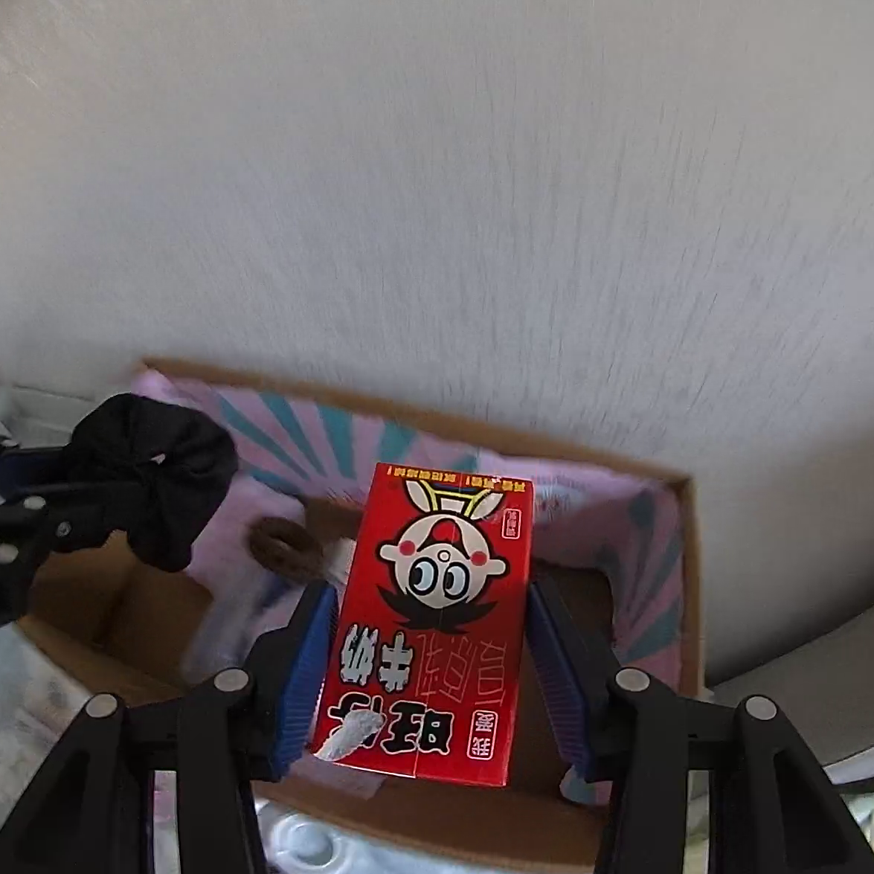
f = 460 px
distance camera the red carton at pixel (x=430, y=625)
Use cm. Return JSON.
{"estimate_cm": 10.8}
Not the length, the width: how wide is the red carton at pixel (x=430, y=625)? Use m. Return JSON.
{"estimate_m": 0.045}
